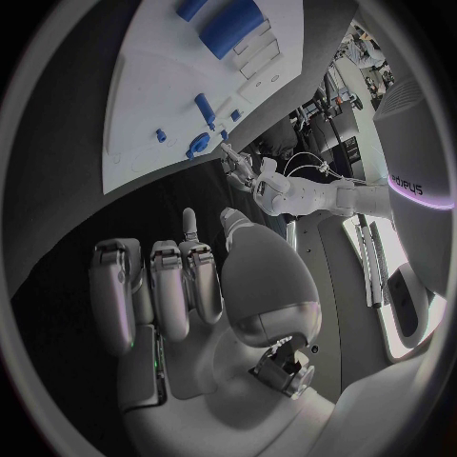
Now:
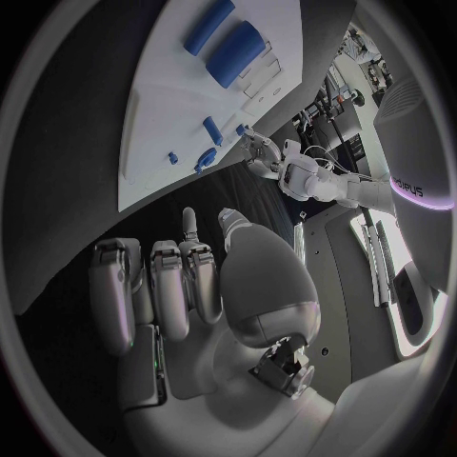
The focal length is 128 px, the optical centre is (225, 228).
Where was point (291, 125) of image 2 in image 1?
[289, 121]
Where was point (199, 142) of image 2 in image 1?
[191, 122]
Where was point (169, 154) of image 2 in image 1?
[157, 131]
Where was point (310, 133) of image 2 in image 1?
[307, 132]
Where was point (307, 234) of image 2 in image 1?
[299, 233]
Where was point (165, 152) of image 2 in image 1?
[152, 129]
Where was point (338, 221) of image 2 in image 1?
[331, 221]
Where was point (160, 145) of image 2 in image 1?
[148, 120]
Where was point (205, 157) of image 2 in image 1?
[197, 142]
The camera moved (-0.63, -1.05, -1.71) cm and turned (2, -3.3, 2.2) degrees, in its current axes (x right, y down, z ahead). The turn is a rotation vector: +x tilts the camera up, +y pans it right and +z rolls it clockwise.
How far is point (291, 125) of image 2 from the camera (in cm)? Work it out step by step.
Same point in image 1: (289, 121)
Lens distortion: too large to triangulate
Estimated depth ≈ 114.8 cm
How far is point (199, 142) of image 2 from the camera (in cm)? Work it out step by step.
Same point in image 1: (191, 122)
Lens distortion: too large to triangulate
Estimated depth ≈ 22.0 cm
